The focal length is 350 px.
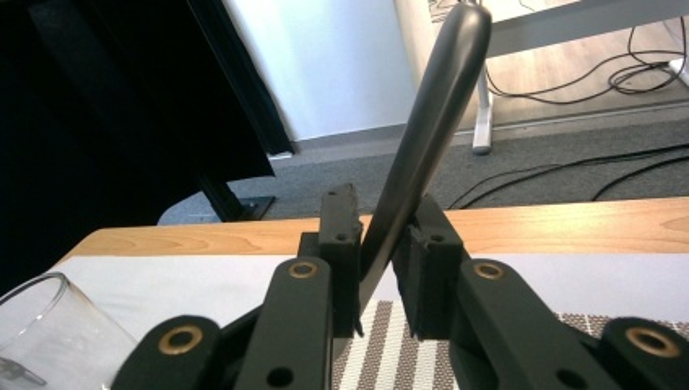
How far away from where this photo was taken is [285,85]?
1.79 m

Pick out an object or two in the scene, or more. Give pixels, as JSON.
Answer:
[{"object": "knife", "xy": [423, 138]}]

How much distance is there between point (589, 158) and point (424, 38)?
1.02 metres

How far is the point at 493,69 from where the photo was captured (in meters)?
2.01

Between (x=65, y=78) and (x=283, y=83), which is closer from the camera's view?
(x=65, y=78)

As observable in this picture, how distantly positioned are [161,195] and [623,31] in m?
2.41

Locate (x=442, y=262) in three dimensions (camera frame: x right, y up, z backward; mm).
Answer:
(22, -15, -76)

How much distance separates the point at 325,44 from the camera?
157.9 cm

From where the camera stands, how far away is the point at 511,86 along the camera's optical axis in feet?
5.88

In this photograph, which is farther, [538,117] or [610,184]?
[538,117]

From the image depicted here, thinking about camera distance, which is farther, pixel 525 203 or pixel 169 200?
pixel 169 200

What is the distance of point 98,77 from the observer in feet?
4.05

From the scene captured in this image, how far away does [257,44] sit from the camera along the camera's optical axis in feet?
5.56

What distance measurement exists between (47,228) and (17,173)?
0.600 ft

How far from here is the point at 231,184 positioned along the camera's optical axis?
1.94 meters

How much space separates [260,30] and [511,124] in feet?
3.98

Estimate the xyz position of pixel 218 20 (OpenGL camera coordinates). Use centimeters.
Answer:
(-56.8, 80.0, -160.7)

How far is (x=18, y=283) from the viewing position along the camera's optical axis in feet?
3.33
